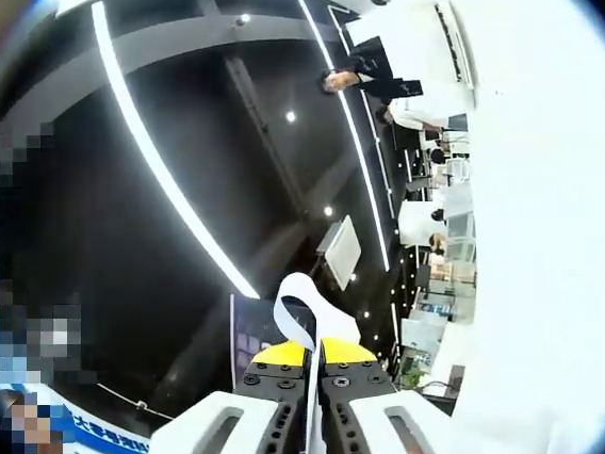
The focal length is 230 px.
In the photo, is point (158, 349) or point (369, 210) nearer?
point (158, 349)

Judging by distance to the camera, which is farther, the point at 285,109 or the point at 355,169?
the point at 355,169

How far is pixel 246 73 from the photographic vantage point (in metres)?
2.241

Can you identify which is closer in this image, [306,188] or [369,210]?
[306,188]

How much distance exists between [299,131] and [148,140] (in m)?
2.175

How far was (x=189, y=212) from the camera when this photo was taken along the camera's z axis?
162.2 centimetres

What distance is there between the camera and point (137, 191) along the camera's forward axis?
1550 millimetres

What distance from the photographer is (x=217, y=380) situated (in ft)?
6.958

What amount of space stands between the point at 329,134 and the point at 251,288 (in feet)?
9.059

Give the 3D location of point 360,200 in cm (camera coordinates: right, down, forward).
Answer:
(115.3, -52.8, 435.9)

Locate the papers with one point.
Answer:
(312, 406)

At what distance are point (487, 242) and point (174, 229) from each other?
86.42 inches

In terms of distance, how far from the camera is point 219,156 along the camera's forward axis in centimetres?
216.3

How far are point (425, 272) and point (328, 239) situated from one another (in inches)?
119.48

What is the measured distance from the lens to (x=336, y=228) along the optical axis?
3.517 m

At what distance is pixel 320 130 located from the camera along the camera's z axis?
3.361m

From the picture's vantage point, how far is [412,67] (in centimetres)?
61.0

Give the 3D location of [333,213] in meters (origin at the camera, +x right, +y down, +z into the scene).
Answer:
(0.522, -0.224, 3.714)
